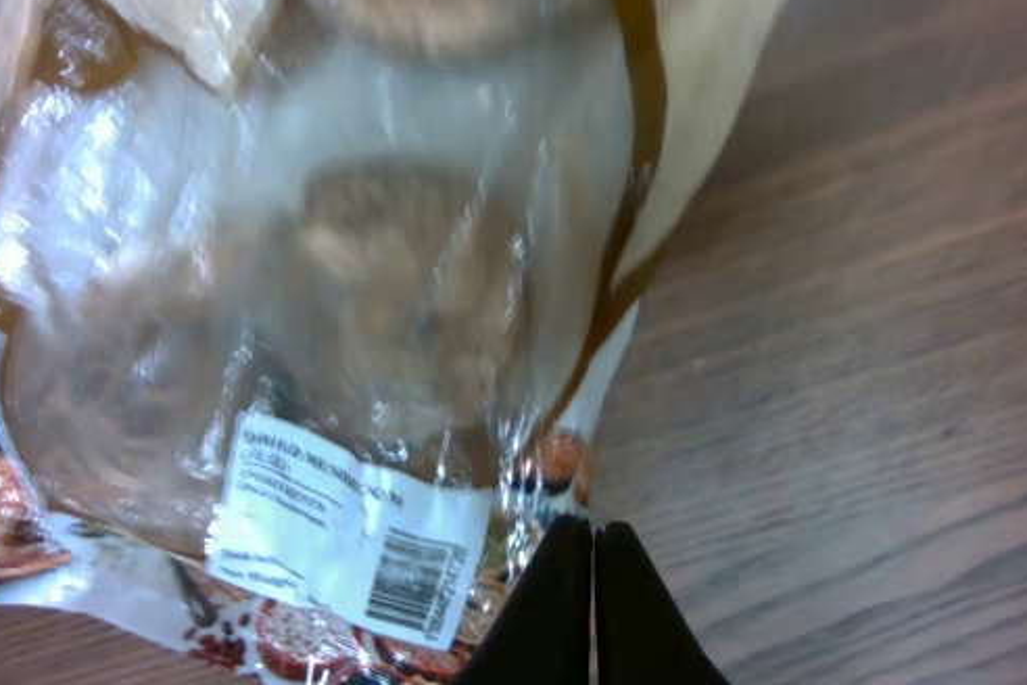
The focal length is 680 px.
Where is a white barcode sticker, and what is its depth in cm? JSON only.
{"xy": [351, 539], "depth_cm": 13.6}
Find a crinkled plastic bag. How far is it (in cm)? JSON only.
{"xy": [324, 153], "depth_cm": 12.6}
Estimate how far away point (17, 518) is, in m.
0.136
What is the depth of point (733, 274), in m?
0.132
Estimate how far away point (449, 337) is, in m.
0.133
